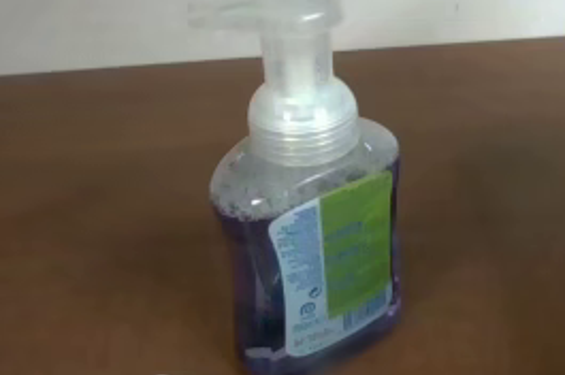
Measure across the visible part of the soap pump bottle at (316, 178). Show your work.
True size ~ 7.2 cm
Endpoints: (212, 189), (397, 170)
Apparent size = sqrt((397 - 212)**2 + (189 - 170)**2) = 186 px
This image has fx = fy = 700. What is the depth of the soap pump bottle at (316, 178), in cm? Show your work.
Distance = focal length * true size / apparent size = 700 * 7.2 / 186 = 27.1 cm
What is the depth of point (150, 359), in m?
0.32
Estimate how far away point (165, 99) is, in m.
0.55
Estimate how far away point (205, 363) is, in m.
0.32
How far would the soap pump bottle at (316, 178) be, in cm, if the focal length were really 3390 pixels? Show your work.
Distance = focal length * true size / apparent size = 3390 * 7.2 / 186 = 131.2 cm
